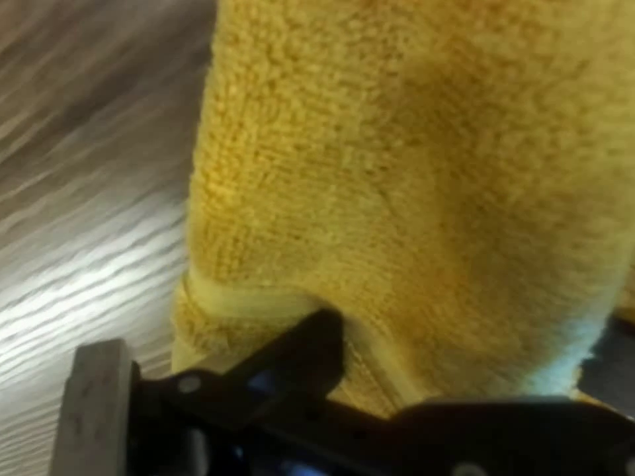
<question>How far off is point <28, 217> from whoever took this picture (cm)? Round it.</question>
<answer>14 centimetres</answer>
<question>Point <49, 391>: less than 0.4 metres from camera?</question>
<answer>yes</answer>
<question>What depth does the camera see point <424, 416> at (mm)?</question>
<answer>80 millimetres</answer>
